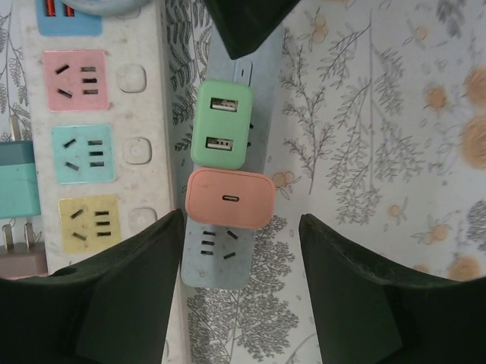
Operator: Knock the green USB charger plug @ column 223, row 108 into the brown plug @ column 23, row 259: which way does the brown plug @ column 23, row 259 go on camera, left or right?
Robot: left
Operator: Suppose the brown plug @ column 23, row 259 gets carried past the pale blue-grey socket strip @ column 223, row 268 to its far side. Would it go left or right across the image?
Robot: right
